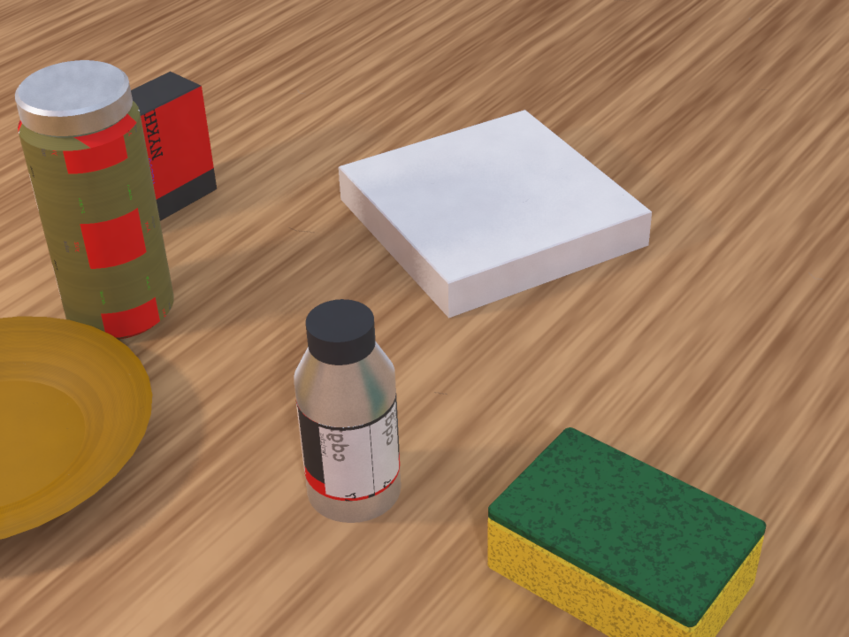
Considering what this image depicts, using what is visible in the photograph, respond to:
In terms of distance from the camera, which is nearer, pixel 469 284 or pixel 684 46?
pixel 469 284

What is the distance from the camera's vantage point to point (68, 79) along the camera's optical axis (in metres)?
0.652

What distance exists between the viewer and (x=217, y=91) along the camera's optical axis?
3.085 ft

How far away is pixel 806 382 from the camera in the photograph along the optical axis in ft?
2.222

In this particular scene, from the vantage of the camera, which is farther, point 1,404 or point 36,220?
point 36,220

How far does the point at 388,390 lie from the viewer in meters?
0.572

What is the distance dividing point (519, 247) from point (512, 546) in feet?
0.732

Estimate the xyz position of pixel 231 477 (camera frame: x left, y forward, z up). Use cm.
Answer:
(9.5, 63.4, -7.8)

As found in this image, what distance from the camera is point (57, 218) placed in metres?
0.665

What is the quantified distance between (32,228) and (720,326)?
0.426 m

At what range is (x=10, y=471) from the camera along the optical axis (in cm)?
63.5

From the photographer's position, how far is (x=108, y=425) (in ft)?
2.132

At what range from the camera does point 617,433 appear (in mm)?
651

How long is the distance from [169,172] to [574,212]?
0.252 m

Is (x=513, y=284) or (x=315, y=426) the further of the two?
(x=513, y=284)

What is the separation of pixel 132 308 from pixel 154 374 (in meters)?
0.039

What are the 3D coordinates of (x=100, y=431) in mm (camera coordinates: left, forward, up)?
(164, 649, -57)
